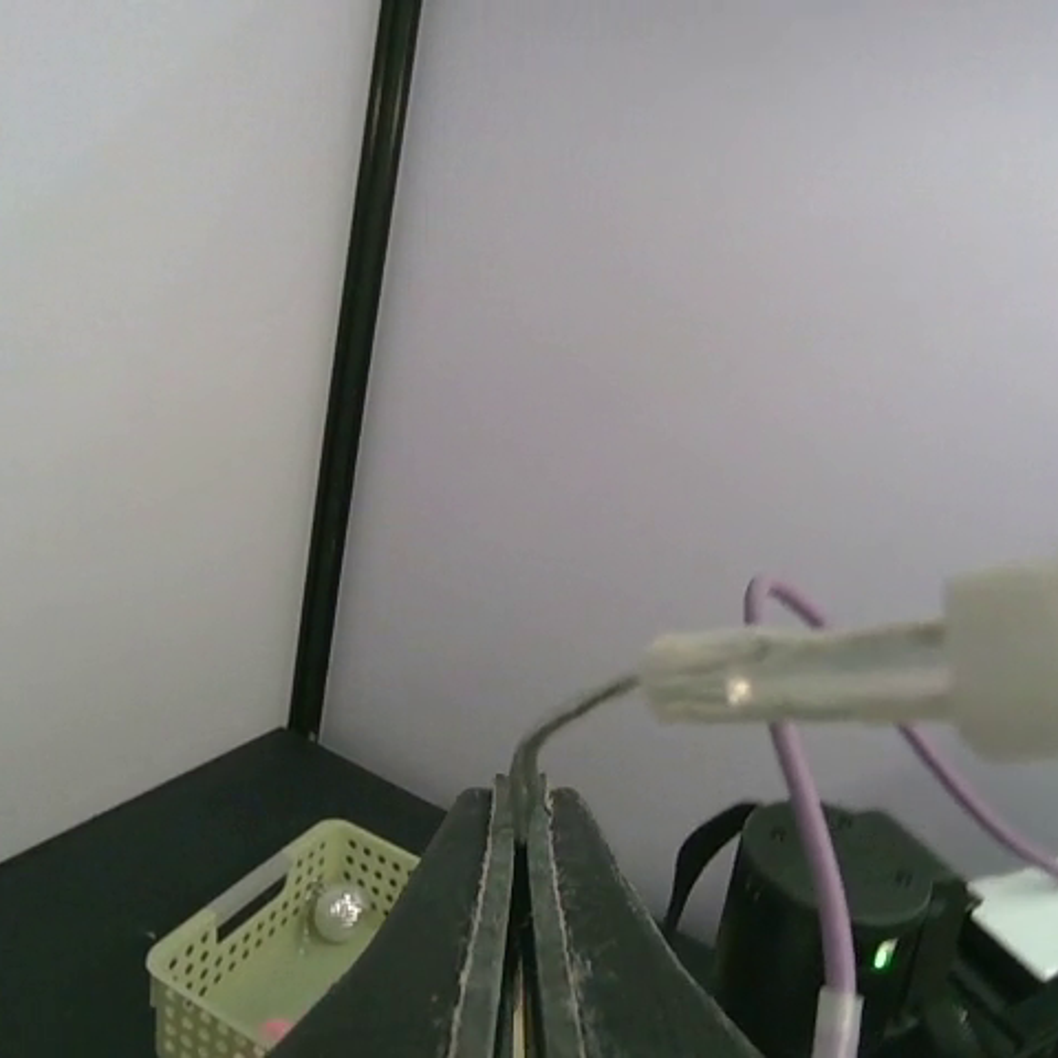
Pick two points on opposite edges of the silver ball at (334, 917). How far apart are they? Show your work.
Actual size ~ 4.5 cm
Edges: (322, 935), (355, 886)
Apparent size = sqrt((355 - 322)**2 + (935 - 886)**2) = 59 px
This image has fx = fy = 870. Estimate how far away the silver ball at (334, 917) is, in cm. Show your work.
Depth = focal length * actual size / apparent size = 870 * 4.5 / 59 = 66.4 cm
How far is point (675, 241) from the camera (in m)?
0.77
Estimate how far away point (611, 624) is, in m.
0.85
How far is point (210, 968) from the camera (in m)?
0.62
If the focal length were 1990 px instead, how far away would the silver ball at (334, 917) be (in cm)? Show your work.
Depth = focal length * actual size / apparent size = 1990 * 4.5 / 59 = 151.8 cm
